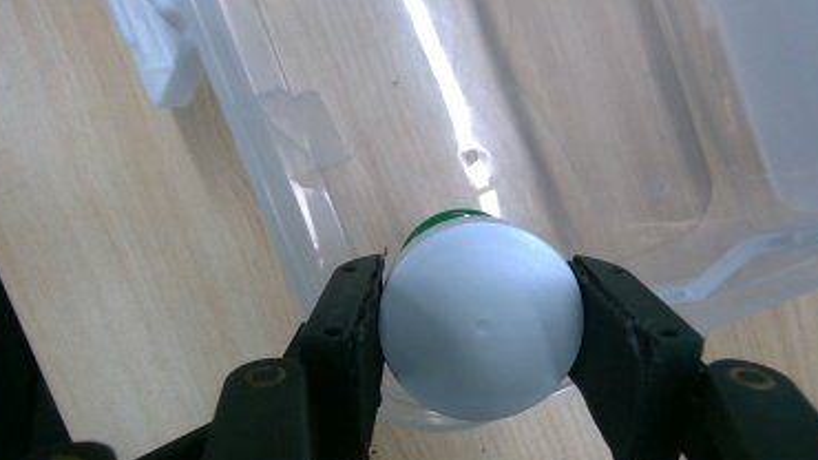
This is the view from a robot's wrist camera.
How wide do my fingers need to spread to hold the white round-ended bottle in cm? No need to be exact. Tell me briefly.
For the white round-ended bottle, the width is 4 cm.
